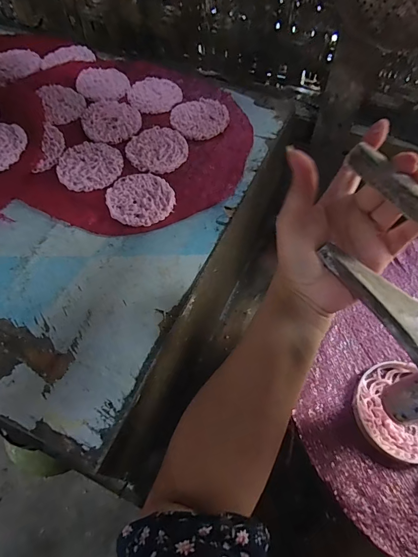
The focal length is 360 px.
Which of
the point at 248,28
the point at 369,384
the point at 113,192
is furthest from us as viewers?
the point at 248,28

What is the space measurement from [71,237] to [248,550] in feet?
1.08

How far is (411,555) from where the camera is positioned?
0.912 feet

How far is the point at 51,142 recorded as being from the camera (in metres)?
0.47

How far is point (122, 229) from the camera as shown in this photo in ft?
1.34

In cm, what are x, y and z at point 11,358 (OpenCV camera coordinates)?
(-17.6, 7.1, 32.6)

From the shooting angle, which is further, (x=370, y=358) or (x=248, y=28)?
(x=248, y=28)

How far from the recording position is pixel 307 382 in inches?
13.73

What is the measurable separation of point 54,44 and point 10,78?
0.11 metres

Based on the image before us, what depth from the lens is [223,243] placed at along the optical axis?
405 millimetres

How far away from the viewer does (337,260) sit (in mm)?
273

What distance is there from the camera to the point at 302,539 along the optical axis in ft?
1.49

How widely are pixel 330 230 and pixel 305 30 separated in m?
0.52

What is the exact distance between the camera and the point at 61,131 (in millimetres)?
477

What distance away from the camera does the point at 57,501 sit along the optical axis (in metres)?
1.10

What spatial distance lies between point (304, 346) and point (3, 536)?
1.26 metres

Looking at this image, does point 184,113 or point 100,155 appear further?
point 184,113

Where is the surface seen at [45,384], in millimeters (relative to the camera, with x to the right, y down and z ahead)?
(-142, 92, 316)

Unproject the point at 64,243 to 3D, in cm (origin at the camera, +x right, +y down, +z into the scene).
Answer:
(-15.8, -3.8, 39.9)

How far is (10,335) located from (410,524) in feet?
1.24

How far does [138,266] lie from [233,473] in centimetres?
21.7

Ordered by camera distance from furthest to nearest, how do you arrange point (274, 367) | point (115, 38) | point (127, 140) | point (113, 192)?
point (115, 38) → point (127, 140) → point (113, 192) → point (274, 367)

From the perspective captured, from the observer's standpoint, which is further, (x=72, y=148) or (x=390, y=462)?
(x=72, y=148)
